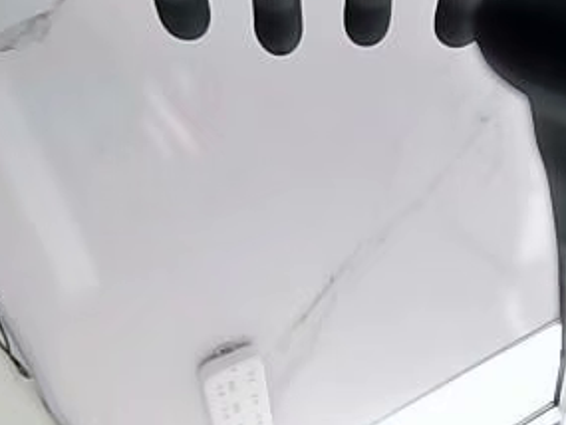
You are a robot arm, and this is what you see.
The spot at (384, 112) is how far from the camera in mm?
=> 669
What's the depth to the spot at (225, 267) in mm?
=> 687
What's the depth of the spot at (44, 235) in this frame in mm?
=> 583
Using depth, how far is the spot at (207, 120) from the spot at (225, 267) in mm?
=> 175
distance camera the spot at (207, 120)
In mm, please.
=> 587
